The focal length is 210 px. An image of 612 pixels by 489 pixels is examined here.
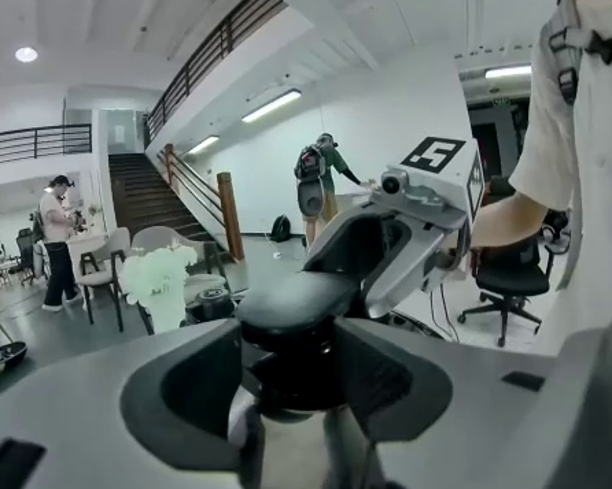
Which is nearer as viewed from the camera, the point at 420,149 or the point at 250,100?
the point at 420,149

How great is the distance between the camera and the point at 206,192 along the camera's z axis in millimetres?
3212

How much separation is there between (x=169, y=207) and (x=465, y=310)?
4377mm

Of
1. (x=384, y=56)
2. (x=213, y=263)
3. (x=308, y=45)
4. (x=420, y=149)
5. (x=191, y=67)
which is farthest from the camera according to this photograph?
(x=191, y=67)

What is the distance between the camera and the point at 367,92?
7.810 ft

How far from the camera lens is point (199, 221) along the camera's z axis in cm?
340.0

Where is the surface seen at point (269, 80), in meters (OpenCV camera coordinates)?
(-0.461, -2.252, 2.292)

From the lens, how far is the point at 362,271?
0.227 metres

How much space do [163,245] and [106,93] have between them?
6.005m

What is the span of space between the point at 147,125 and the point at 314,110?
196.72 inches

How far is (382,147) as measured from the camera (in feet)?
8.290

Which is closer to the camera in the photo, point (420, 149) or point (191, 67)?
point (420, 149)

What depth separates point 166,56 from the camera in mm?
3535

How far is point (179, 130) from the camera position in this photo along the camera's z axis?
3.239m

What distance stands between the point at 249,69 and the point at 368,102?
1.639 m

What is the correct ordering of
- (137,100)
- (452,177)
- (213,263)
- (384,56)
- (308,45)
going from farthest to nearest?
(137,100) > (384,56) > (308,45) > (213,263) > (452,177)

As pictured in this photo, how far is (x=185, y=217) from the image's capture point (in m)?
3.298

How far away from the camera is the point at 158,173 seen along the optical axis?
13.032ft

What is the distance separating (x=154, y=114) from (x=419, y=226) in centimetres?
646.3

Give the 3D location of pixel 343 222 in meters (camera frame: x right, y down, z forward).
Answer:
(0.038, -0.021, 0.204)

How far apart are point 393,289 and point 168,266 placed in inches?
12.94

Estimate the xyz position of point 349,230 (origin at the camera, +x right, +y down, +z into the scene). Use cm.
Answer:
(4.2, -1.3, 20.2)

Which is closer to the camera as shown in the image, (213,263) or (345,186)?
(213,263)
